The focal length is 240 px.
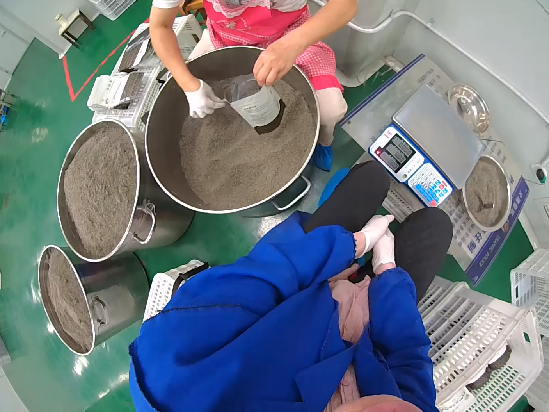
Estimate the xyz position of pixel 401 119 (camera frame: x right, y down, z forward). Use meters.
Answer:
(0.371, -0.256, 0.602)

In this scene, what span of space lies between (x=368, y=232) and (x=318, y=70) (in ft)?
1.531

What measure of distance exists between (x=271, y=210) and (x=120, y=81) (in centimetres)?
88.8

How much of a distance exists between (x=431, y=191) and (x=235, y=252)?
2.860 ft

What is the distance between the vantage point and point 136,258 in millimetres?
1125

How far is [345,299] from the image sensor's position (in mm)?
435

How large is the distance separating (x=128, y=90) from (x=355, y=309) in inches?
40.01

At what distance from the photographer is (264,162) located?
0.788 metres

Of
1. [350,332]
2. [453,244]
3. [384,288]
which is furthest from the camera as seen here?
[453,244]

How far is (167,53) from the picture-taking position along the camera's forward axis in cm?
52.2

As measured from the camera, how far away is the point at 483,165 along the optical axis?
584mm

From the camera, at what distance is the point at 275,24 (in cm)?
58.4

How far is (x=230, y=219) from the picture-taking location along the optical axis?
113.2 cm

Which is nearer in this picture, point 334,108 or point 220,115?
point 334,108

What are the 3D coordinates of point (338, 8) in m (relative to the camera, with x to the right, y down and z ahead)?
(0.140, -0.469, 0.409)

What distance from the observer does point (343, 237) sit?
47.3 cm

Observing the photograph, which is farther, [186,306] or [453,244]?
[453,244]

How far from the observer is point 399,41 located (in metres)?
0.865

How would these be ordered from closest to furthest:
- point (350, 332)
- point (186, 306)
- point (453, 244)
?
point (186, 306) → point (350, 332) → point (453, 244)

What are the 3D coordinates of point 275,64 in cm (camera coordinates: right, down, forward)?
(-0.2, -29.2, 43.3)

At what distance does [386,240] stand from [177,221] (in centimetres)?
85.6

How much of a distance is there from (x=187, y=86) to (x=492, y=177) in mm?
1049

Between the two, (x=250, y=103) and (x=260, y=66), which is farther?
(x=250, y=103)
